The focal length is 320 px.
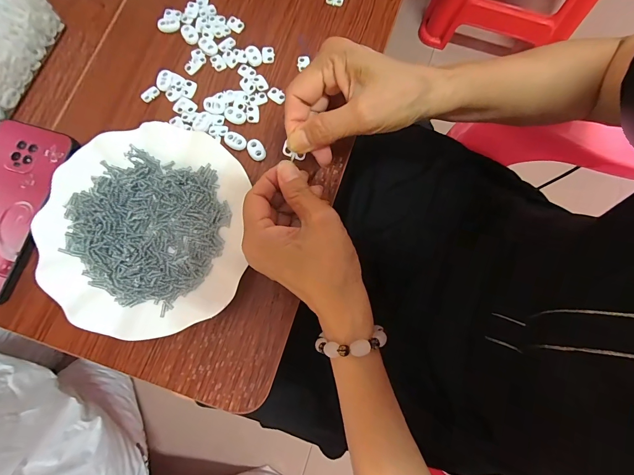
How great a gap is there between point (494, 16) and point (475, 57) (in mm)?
123

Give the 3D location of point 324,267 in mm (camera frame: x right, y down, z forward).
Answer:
(5, 20, 218)

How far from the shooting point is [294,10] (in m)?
0.350

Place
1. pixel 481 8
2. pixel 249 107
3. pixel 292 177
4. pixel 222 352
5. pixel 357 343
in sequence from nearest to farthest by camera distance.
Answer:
pixel 357 343
pixel 292 177
pixel 222 352
pixel 249 107
pixel 481 8

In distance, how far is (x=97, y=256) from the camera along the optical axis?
10.97 inches

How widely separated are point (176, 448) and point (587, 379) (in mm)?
793

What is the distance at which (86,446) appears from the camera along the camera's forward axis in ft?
1.657

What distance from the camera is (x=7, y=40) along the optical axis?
301 mm

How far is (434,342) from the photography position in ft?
1.280

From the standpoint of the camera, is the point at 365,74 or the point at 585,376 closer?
the point at 365,74

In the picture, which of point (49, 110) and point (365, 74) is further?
point (49, 110)

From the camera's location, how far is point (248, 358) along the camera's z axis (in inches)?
11.08

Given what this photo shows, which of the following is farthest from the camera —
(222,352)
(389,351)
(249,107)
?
(389,351)

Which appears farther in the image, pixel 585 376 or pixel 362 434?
pixel 585 376

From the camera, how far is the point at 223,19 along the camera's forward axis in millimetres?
345

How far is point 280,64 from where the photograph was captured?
13.26 inches

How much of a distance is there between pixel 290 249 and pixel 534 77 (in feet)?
0.834

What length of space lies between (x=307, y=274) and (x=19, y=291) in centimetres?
26.6

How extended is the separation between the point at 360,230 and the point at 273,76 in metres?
0.218

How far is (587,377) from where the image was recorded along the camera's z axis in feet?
1.076

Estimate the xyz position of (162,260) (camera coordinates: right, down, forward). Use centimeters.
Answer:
(-13.8, 2.1, 28.5)

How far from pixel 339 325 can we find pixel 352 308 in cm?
1.4

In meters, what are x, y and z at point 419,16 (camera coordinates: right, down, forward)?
(0.307, -0.667, 0.967)
